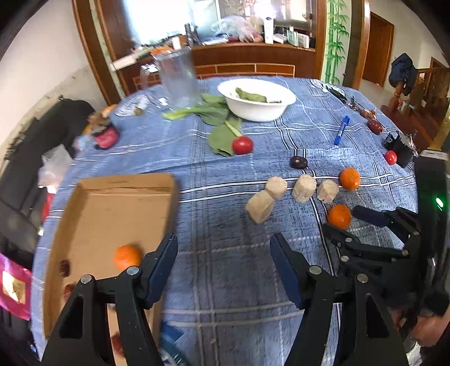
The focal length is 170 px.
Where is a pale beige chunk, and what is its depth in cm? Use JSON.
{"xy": [260, 206], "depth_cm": 18.4}
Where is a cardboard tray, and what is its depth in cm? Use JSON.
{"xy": [108, 212], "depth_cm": 22.5}
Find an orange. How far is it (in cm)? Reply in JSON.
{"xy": [339, 216], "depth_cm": 16.8}
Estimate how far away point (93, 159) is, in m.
0.308
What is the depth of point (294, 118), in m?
0.315
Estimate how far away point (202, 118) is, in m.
0.331
